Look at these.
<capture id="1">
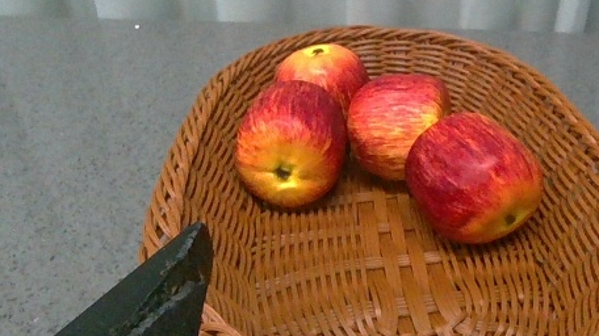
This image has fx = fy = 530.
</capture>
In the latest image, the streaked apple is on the right.
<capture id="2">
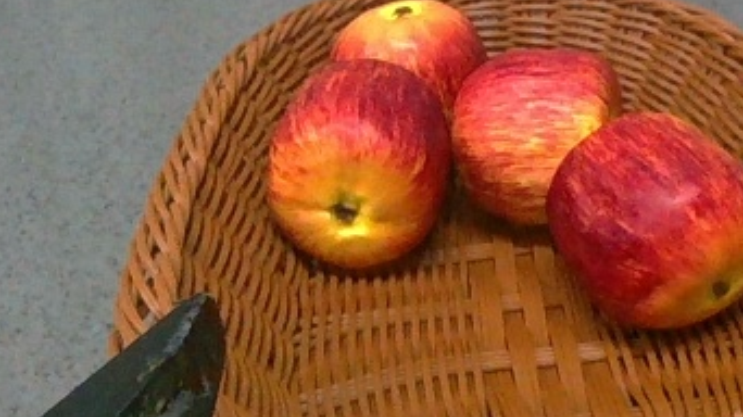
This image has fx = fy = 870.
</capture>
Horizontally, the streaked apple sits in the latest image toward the right.
